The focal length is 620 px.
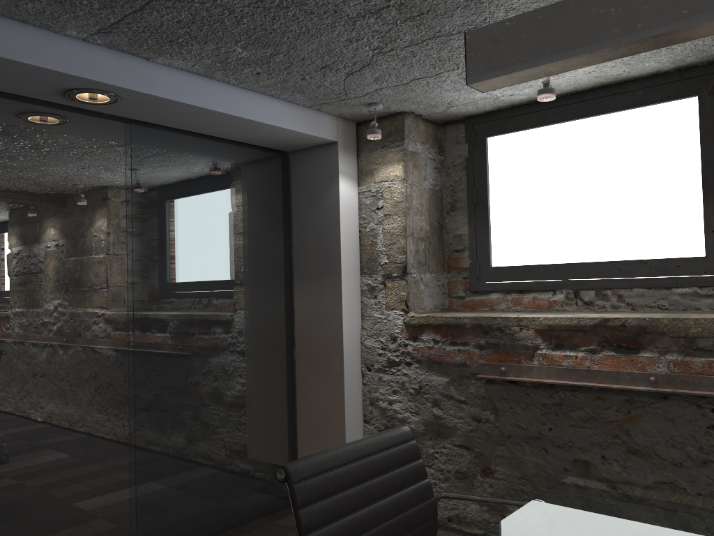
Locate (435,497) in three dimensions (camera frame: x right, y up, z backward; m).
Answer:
(0.21, -0.62, -1.66)

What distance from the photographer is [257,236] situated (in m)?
3.38

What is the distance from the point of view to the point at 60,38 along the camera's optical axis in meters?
2.21

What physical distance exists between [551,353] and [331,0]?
5.62 feet

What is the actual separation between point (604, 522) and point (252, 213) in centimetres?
248

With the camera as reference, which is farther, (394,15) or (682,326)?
(682,326)

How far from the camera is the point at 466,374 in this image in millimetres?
2996

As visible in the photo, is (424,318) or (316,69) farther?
(424,318)

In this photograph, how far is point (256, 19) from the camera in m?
2.14

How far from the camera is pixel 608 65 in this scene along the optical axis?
2.69 meters

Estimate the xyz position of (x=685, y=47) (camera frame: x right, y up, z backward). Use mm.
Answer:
(1331, 893, -2509)

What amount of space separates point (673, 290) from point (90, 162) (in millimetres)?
2642

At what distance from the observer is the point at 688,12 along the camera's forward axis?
3.35ft

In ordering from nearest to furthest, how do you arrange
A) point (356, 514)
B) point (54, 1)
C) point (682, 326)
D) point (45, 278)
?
1. point (356, 514)
2. point (54, 1)
3. point (682, 326)
4. point (45, 278)

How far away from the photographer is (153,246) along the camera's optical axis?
2891 mm

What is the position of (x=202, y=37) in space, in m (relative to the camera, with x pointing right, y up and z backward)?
(-0.57, 0.85, -2.28)

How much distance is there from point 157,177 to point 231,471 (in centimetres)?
152

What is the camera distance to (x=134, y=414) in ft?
9.14

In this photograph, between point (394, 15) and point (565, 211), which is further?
point (565, 211)

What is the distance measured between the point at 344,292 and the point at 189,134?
114cm

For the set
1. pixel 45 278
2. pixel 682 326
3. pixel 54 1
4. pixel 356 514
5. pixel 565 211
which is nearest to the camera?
pixel 356 514

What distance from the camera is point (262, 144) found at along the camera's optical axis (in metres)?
3.38

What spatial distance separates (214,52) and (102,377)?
1.46 metres
